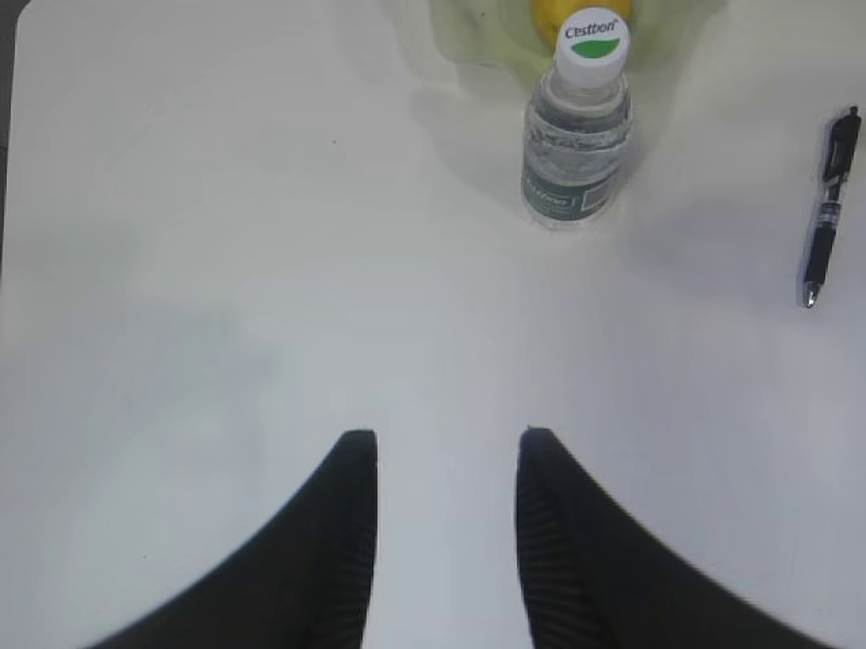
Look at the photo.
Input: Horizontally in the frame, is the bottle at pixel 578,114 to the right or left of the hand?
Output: Right.
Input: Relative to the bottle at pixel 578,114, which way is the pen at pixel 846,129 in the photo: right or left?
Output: Right.
